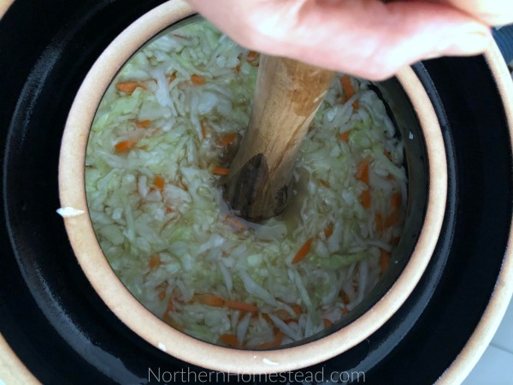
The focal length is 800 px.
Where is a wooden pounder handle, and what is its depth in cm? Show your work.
Position in the image: (274, 135)
Endpoints: (247, 219), (298, 62)
Size in the image = √((298 - 247)² + (219 - 62)²) = 165 px
True size ≈ 8.2 cm
Distance = focal length · true size / size in the image = 800 · 8.2 / 165 = 39.8 cm
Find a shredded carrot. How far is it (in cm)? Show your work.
Position in the image: (240, 306)
Endpoints: (225, 303), (257, 309)
Size in the image = √((257 - 225)² + (309 - 303)²) = 33 px
True size ≈ 1.9 cm
Distance = focal length · true size / size in the image = 800 · 1.9 / 33 = 46.1 cm
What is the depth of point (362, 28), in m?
0.280
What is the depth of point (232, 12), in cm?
27.7
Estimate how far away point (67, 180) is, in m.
0.365
